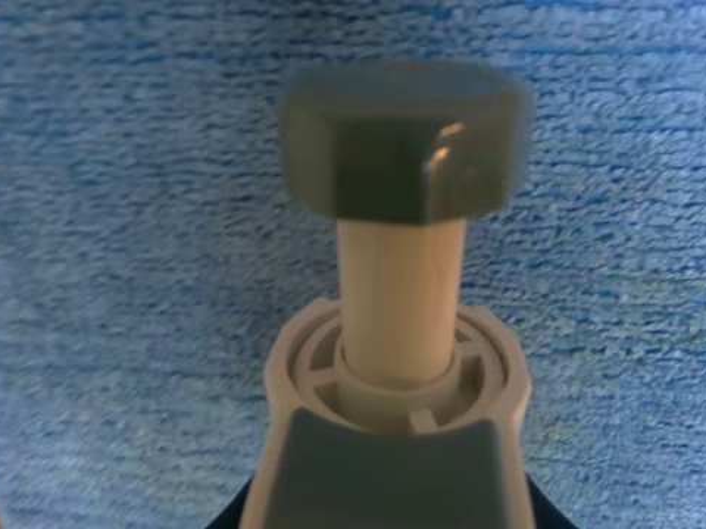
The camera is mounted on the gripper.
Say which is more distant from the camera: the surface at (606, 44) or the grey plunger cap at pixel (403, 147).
The surface at (606, 44).
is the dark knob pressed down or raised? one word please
raised
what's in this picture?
a beige device with a dark grey faceted cap on a round shaft, seen up close over a blue, streaky textured surface.
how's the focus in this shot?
a bit soft and blurry
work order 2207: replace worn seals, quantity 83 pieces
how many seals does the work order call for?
it calls for 83 pieces.
